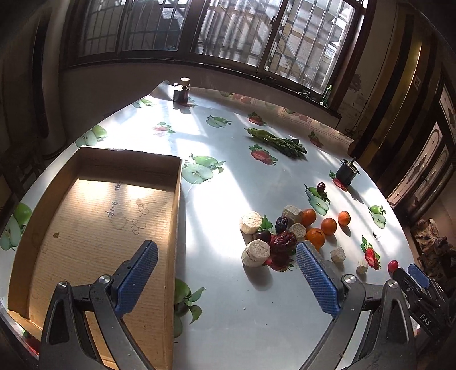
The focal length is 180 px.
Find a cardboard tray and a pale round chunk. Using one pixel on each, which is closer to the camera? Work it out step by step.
Cardboard tray: at (108, 201), depth ≈ 21.5 cm
Pale round chunk: at (250, 221), depth ≈ 24.0 cm
Compare the depths: 21.5 < 24.0
Closer to the camera: cardboard tray
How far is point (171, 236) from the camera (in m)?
0.198
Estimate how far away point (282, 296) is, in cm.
18.9
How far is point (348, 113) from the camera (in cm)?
114.2
